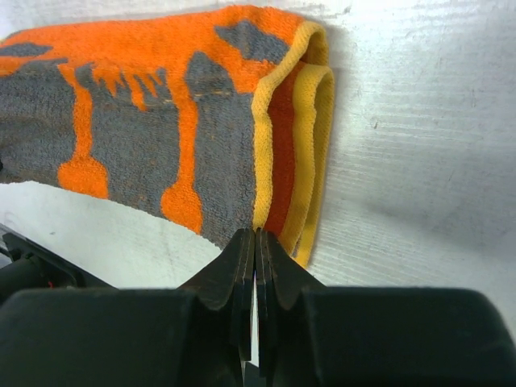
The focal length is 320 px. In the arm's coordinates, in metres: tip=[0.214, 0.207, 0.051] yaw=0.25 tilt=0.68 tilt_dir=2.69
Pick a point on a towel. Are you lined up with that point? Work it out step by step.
Towel: at (190, 120)
Where the gripper would land, going straight down: (267, 217)
Offset right in the image ≈ -0.058 m
Offset up in the image ≈ 0.041 m
Image right, in the arm's axes = (cos(yaw), sin(yaw)) = (cos(0.25), sin(0.25)) = (0.969, 0.247)
Image up, in the arm's axes = (-sin(yaw), cos(yaw)) = (-0.247, 0.969)
Move = offset right * image right + offset up * image up = -0.058 * (0.969, 0.247) + 0.041 * (-0.247, 0.969) = (-0.066, 0.025) m
Goal = tip + move = (0.214, 0.207) + (-0.066, 0.025) = (0.148, 0.232) m
Length of the move = sqrt((-0.066)^2 + 0.025^2) = 0.071 m
Lined up (within 0.02 m)? 0.071 >= 0.02, so no
